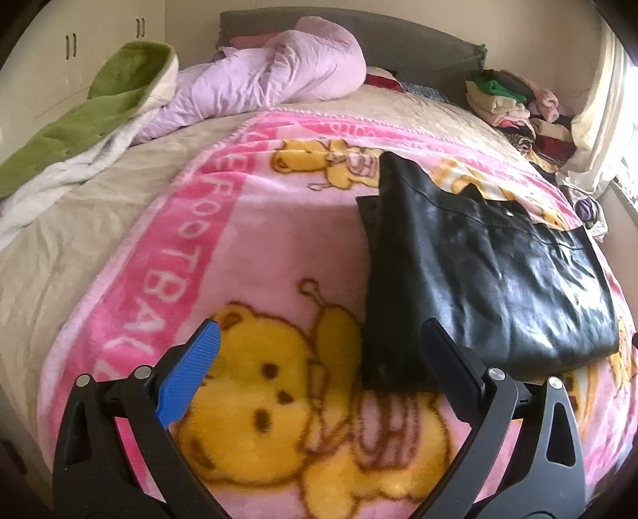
> At what distance from the camera does the surface at (167, 188) appear? (in centimetres)
30.9
> From the camera's point of view, is the surface at (451, 115) or the crumpled lilac duvet at (271, 76) farther away?
surface at (451, 115)
> Can you tell me which is farther away, the surface at (323, 99) or the surface at (487, 260)?
surface at (323, 99)
